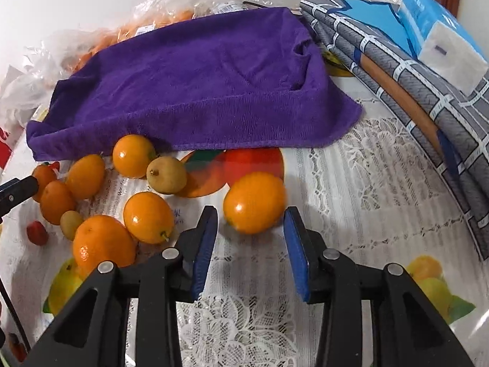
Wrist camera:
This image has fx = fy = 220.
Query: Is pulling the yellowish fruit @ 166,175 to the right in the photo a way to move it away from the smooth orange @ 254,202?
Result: no
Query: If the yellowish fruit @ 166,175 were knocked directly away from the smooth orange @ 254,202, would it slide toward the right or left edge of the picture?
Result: left
